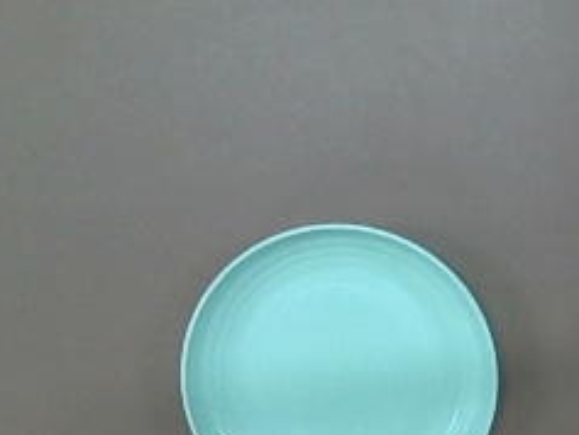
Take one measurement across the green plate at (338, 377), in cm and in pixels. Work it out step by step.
Physical size ≈ 20.0 cm
Opposite edges: (179, 378), (499, 378)
Size in pixels = 499 - 179 = 320 px
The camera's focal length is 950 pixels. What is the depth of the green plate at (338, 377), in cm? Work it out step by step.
Distance = focal length * physical size / size in pixels = 950 * 20.0 / 320 = 59.4 cm
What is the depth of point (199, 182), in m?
0.593
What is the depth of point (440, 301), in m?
0.595
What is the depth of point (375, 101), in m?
0.582
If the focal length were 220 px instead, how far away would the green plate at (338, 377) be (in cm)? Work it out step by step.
Distance = focal length * physical size / size in pixels = 220 * 20.0 / 320 = 13.8 cm
